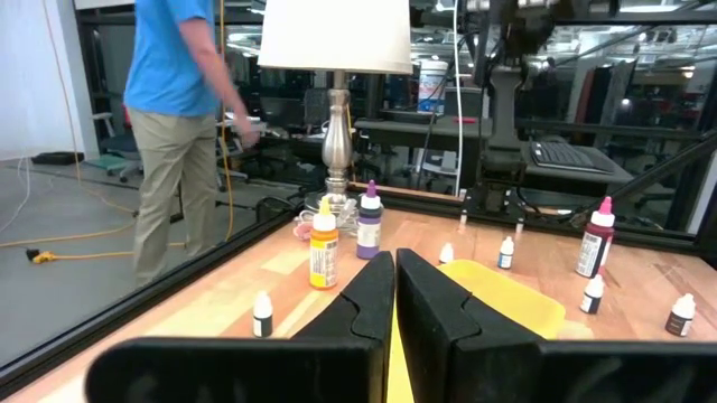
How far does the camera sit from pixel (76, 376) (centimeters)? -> 30.6 centimeters
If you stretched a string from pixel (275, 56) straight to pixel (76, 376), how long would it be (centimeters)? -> 48.8 centimeters
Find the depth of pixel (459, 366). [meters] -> 0.054 meters
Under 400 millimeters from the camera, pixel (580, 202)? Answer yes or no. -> no
